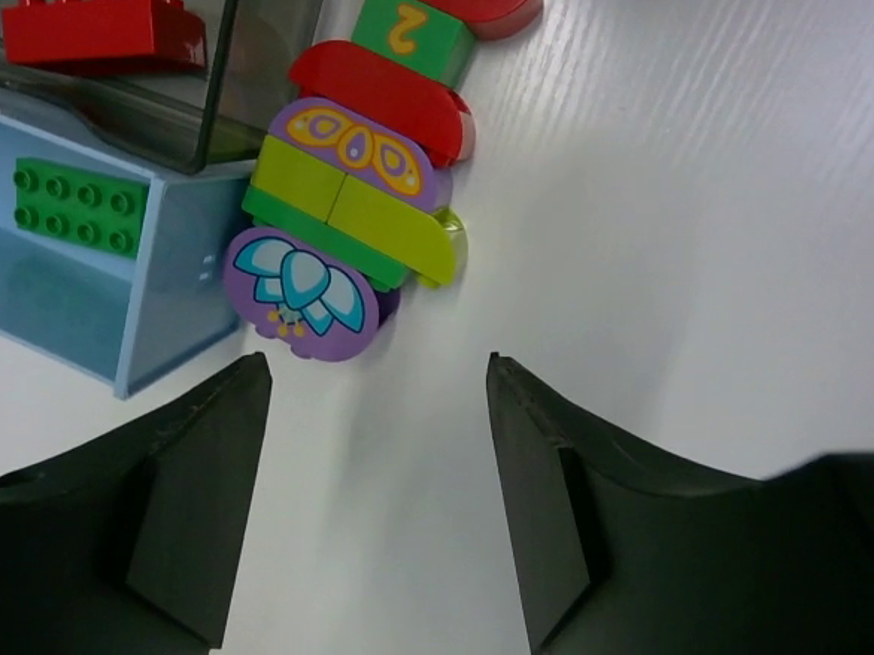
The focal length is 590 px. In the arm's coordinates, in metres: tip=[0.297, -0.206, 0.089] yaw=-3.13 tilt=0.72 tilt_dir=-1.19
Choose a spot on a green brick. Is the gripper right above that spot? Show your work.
Green brick: pixel (398, 27)
Going straight down, the gripper lands at: (449, 302)
Gap right in the picture ≈ -0.009 m
Gap up in the picture ≈ 0.094 m
Picture right, in the arm's axes = (cos(yaw), sin(yaw)) = (cos(-3.13), sin(-3.13)) = (-1.000, -0.012)
Picture up, in the arm's axes = (-sin(yaw), cos(yaw)) = (0.012, -1.000)
Move = gap right · picture right + gap up · picture up = -0.009 · (-1.000, -0.012) + 0.094 · (0.012, -1.000) = (0.010, -0.094) m
Target = tip + move = (0.297, -0.206) + (0.010, -0.094) = (0.307, -0.300) m
Distance to move = √(0.010² + (-0.094)²) = 0.095 m
Lined up (within 0.02 m)? 0.095 ≥ 0.02, so no
